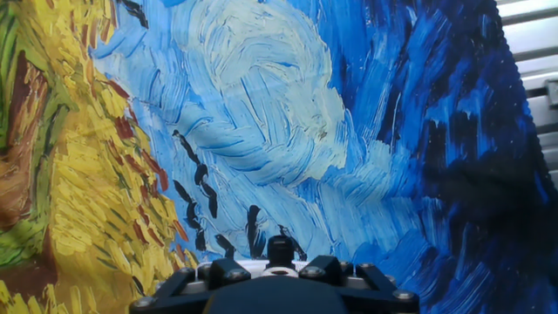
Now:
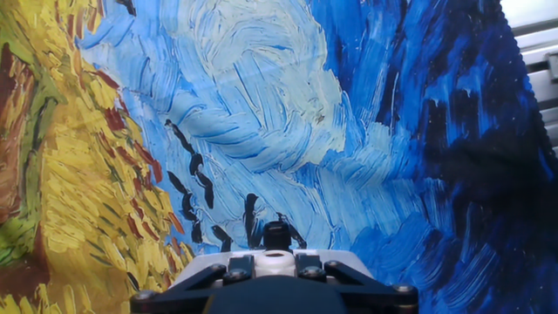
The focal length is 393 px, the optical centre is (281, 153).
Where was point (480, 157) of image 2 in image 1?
[478, 178]
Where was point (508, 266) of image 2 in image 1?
[501, 285]
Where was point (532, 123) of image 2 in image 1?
[529, 147]
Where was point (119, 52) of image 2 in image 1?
[131, 63]
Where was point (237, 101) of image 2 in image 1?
[243, 115]
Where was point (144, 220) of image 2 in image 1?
[149, 226]
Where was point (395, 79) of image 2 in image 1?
[397, 99]
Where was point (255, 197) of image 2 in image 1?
[258, 209]
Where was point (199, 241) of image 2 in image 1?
[202, 248]
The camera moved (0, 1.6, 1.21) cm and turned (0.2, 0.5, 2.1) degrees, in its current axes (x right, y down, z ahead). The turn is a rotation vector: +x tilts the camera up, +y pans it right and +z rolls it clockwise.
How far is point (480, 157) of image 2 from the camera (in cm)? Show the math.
Match in image 1: (478, 178)
Lens distortion: small
Without the rotation = (478, 178) rotated by (-0.2, -0.5, -2.1) degrees = (475, 172)
Shift in y = 172 − 157 = 15 px
Pixels from centre = 172 − 153 = 19 px
Depth = (focal length × move down − pixels from centre × move ahead) ÷ shift = (393 × 1.6 − 19 × 1.21) ÷ 15 = (628.8 − 22.99) ÷ 15 = 605.81 ÷ 15 = 40.4 cm
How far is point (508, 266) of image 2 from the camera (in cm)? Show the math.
Match in image 1: (501, 285)
Lens distortion: small
Without the rotation = (501, 285) rotated by (-0.2, -0.5, -2.1) degrees = (501, 278)
Shift in y = 278 − 266 = 12 px
Pixels from centre = 278 − 153 = 125 px
Depth = (focal length × move down − pixels from centre × move ahead) ÷ shift = (393 × 1.6 − 125 × 1.21) ÷ 12 = (628.8 − 151.25) ÷ 12 = 477.55 ÷ 12 = 39.8 cm
